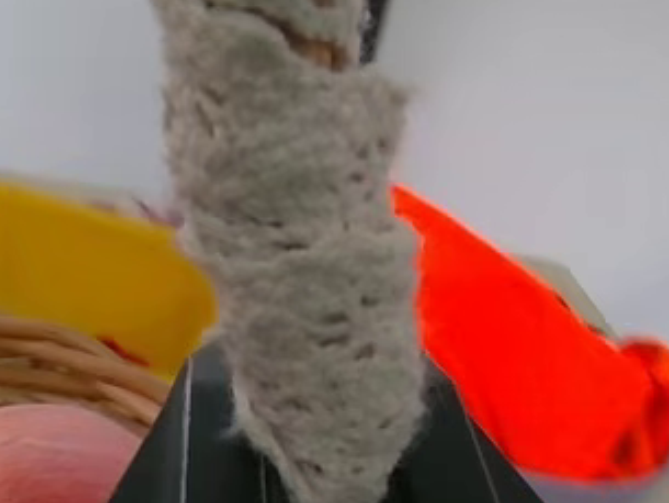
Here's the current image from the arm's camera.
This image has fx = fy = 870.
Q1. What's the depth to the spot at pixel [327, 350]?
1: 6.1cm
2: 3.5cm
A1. 1: 6.1cm

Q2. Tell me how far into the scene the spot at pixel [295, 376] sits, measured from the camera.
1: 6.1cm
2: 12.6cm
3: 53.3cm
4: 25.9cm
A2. 1: 6.1cm

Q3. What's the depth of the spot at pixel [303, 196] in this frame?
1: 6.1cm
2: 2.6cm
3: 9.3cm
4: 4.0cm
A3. 1: 6.1cm

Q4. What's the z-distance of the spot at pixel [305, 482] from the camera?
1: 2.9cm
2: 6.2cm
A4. 2: 6.2cm

